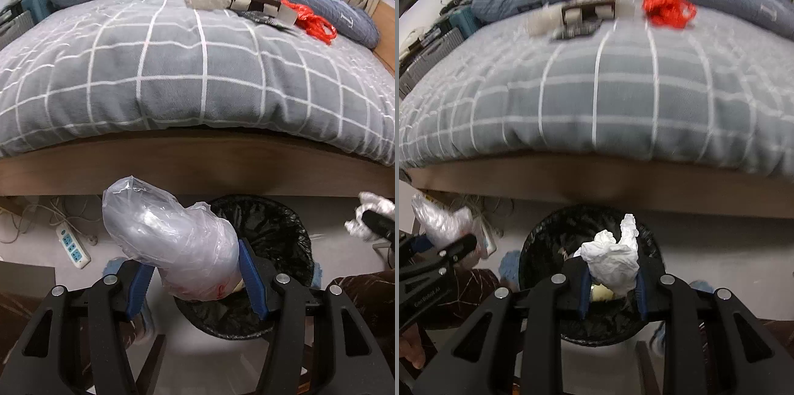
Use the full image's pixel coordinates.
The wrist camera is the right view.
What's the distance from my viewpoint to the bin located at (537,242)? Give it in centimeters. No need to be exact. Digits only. 37
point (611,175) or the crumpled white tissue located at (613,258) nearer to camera crumpled white tissue located at (613,258)
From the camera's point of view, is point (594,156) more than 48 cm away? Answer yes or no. No.
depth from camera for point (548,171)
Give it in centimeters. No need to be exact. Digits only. 26
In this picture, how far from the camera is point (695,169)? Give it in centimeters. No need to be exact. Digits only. 20
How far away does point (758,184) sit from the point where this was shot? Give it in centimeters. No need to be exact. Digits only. 19
